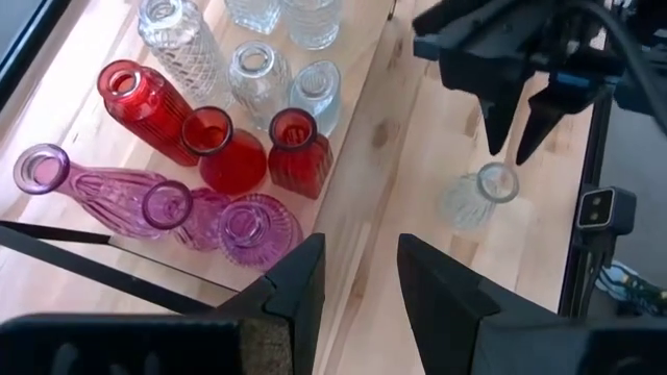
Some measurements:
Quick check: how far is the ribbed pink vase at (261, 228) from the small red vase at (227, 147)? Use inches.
3.2 in

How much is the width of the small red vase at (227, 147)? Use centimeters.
5.7 cm

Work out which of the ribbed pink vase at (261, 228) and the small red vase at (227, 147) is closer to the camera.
the ribbed pink vase

